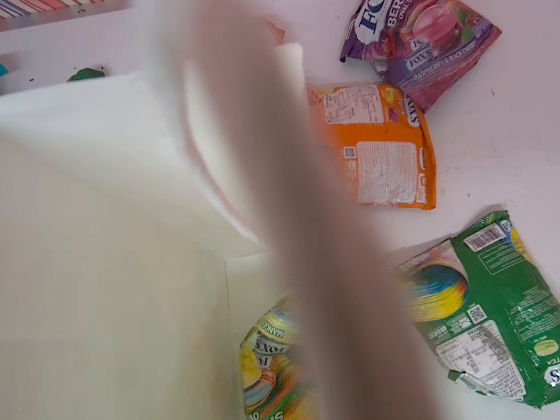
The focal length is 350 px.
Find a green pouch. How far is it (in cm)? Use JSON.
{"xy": [499, 332], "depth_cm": 29.8}
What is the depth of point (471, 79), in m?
0.39
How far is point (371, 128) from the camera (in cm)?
35.1
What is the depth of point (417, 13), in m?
0.36
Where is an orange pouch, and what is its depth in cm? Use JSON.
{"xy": [377, 137], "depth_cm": 34.9}
